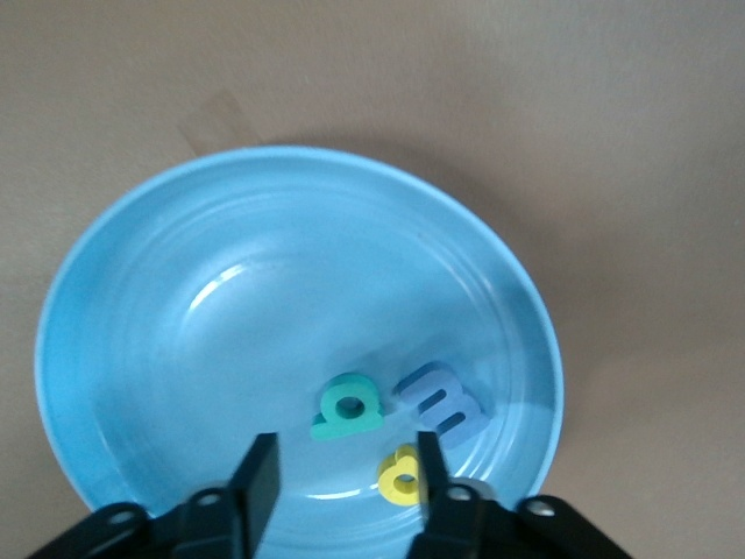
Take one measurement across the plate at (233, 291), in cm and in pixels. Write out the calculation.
True size ≈ 18.7 cm
Edge pixels: (35, 352), (559, 352)
Size in the image = 559 - 35 = 524 px
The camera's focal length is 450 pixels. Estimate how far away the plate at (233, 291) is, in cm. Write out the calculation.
Distance = focal length · true size / size in the image = 450 · 18.7 / 524 = 16.1 cm
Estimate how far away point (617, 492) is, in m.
0.205
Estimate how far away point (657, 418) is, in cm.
19.3
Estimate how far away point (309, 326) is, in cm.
18.0
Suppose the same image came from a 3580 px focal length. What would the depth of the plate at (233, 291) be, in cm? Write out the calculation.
Distance = focal length · true size / size in the image = 3580 · 18.7 / 524 = 127.8 cm
